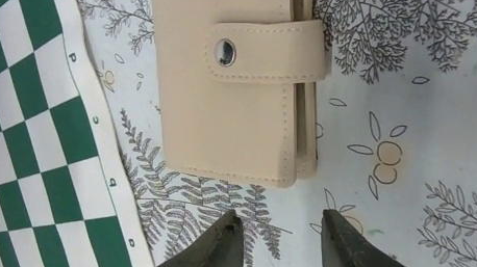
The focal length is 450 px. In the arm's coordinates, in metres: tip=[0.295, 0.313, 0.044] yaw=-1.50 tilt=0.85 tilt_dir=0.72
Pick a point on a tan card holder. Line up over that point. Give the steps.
Tan card holder: at (239, 35)
Where the gripper would land: (338, 192)
Error right in the image ≈ -0.030 m
Error up in the image ≈ 0.060 m
Image right, in the arm's axes = (cos(yaw), sin(yaw)) = (cos(-1.50), sin(-1.50)) = (0.071, -0.997)
Image up, in the arm's axes = (-sin(yaw), cos(yaw)) = (0.997, 0.071)
Move = error right * image right + error up * image up = -0.030 * (0.071, -0.997) + 0.060 * (0.997, 0.071) = (0.058, 0.034) m
Goal = tip + move = (0.295, 0.313) + (0.058, 0.034) = (0.353, 0.347) m
Length of the move = sqrt(0.058^2 + 0.034^2) = 0.067 m
Lined up before the move (within 0.02 m)? 0.067 >= 0.02, so no
